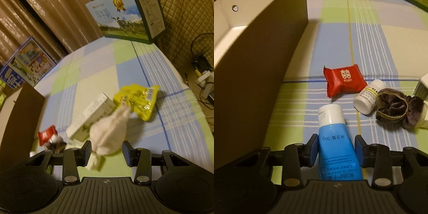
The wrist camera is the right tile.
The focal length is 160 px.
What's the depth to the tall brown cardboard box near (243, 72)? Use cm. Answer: 13.0
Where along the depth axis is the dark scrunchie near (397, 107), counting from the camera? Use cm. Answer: 15.9
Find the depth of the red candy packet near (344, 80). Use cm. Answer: 20.5
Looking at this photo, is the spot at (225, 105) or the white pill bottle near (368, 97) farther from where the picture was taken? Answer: white pill bottle near (368, 97)
